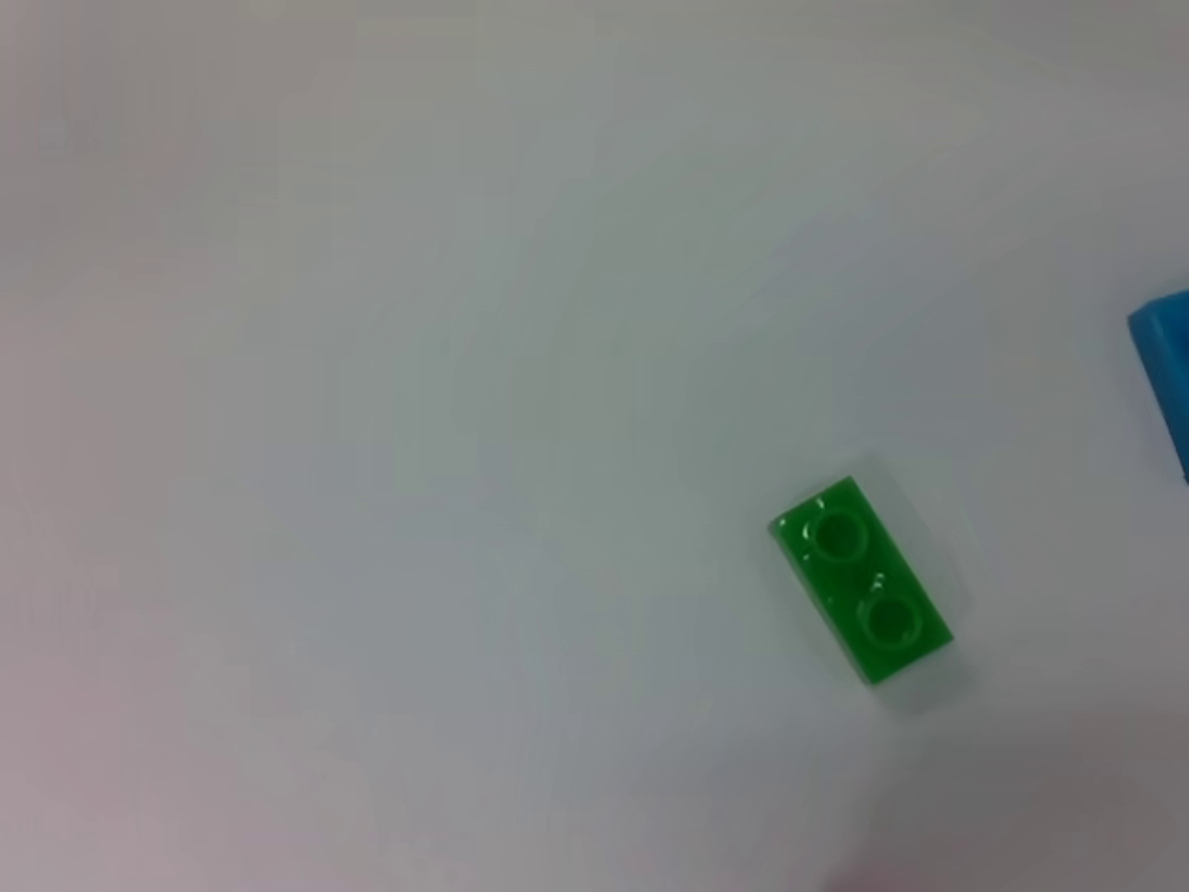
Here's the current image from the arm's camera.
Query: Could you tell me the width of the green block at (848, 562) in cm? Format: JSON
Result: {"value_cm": 1.6}
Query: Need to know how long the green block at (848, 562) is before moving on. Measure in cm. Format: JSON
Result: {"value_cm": 3.1}
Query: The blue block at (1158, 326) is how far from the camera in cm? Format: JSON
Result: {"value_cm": 19.1}
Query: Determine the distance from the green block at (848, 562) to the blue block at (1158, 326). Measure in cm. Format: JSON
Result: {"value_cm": 6.6}
